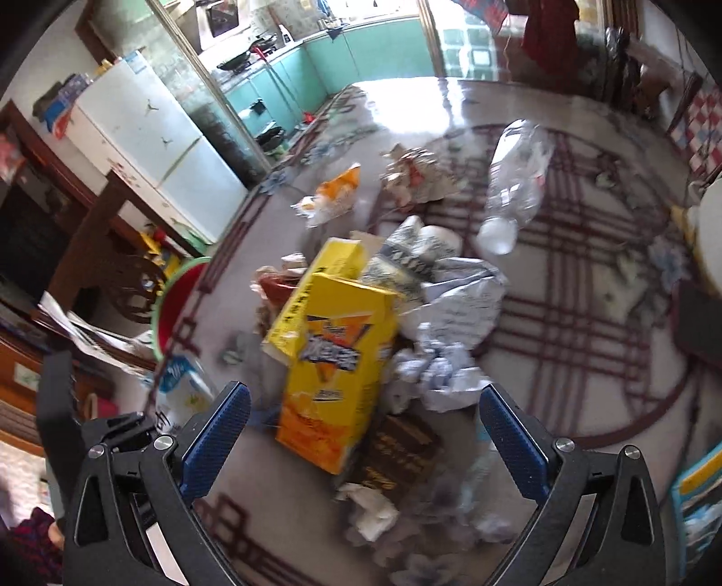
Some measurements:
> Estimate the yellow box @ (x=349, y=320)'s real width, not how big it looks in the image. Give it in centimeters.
around 6 cm
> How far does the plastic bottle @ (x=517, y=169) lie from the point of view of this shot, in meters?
around 0.22 m
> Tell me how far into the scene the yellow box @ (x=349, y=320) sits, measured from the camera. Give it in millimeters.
around 168 mm
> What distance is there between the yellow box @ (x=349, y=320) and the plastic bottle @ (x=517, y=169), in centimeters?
around 22 cm
